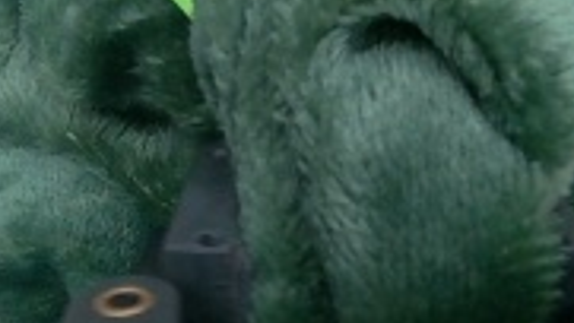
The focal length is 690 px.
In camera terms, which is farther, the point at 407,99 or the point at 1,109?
the point at 1,109

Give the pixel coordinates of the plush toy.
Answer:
(401, 58)

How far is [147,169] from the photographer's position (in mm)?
117

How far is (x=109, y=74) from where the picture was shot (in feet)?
0.39

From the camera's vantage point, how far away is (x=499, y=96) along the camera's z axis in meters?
0.06

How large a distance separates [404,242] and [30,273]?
8.3 centimetres

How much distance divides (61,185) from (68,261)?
1.4cm

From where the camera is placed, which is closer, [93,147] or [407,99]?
[407,99]

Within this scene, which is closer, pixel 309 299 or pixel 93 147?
pixel 309 299

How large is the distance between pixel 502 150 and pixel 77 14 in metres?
0.08

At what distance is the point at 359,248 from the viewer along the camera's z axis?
0.07 meters

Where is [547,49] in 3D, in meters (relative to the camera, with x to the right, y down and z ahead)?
(0.023, -0.010, 0.062)

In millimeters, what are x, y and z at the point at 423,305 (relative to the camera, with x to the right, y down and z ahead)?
(13, 14, 65)

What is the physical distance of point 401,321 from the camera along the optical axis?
0.07 m

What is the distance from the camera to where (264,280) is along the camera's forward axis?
0.07 m

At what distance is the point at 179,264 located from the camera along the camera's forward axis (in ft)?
0.24

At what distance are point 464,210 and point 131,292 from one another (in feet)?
0.12

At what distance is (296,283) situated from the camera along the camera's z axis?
2.79 inches
